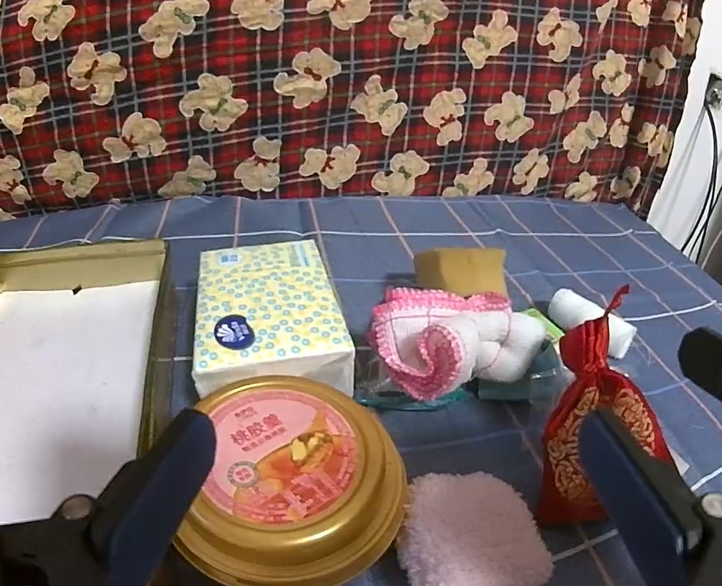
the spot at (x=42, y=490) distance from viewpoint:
18.2 cm
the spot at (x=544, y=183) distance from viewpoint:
62.2 cm
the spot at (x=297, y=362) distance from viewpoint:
23.9 cm
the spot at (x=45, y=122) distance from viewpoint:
38.6 cm
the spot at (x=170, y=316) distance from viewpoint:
30.0 cm
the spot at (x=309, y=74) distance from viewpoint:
45.5 cm
